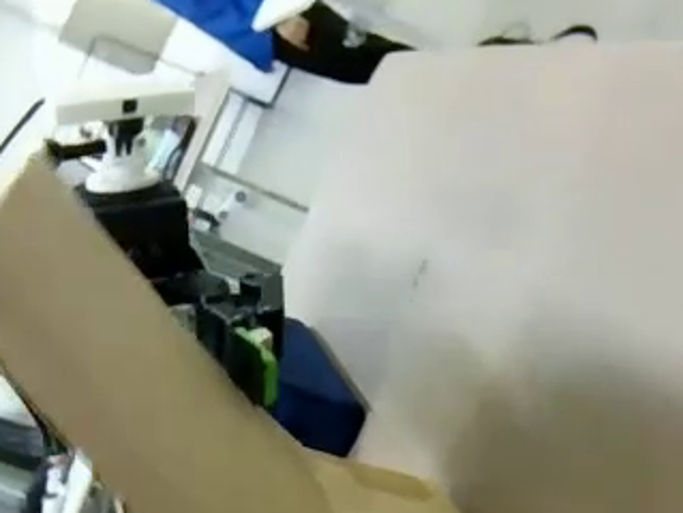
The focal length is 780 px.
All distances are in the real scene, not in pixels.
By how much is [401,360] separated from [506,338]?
0.113 meters

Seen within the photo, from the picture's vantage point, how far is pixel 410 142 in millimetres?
648

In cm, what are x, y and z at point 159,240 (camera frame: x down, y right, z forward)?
(-1.0, -9.5, 40.2)

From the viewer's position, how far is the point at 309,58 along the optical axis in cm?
217.4

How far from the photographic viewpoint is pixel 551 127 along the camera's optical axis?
450 millimetres

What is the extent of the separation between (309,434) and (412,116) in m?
0.298

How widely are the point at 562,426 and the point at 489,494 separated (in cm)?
5.5

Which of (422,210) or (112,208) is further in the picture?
(422,210)

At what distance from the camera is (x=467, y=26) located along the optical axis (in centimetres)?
301.0

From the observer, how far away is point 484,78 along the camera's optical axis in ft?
1.857

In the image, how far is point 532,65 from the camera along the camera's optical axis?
50.7 centimetres

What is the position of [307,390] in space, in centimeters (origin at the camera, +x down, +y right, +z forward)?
(8.8, -2.3, 50.9)

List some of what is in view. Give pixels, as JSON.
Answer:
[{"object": "lid", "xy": [180, 449]}]

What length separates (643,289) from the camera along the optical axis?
1.073ft

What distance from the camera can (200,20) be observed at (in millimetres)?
2157

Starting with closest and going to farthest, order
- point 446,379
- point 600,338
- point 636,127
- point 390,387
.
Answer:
1. point 600,338
2. point 636,127
3. point 446,379
4. point 390,387

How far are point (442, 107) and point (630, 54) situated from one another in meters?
0.226

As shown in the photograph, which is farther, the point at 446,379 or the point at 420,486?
the point at 446,379
